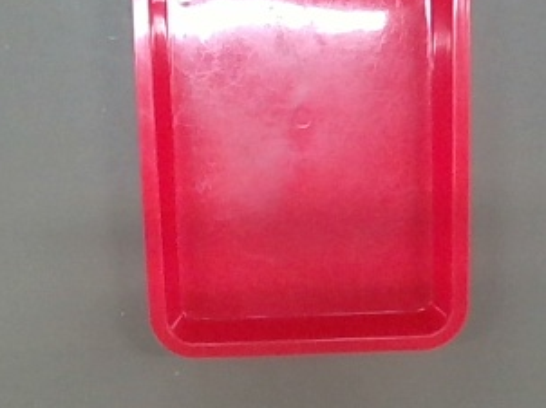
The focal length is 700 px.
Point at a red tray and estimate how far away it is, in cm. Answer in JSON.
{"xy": [301, 67], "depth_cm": 57.9}
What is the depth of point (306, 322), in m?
0.60
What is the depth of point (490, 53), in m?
0.58
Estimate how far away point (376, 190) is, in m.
0.59
